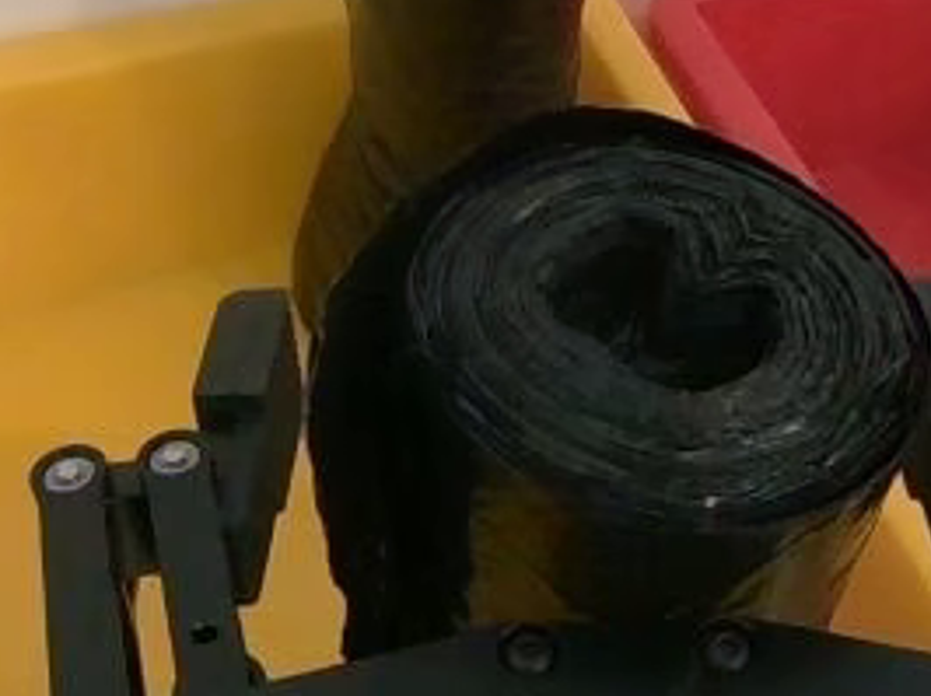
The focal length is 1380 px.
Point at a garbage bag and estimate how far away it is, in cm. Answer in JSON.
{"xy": [617, 382], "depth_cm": 13.5}
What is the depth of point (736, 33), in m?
0.334
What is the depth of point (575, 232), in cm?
14.5
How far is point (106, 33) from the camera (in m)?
0.305
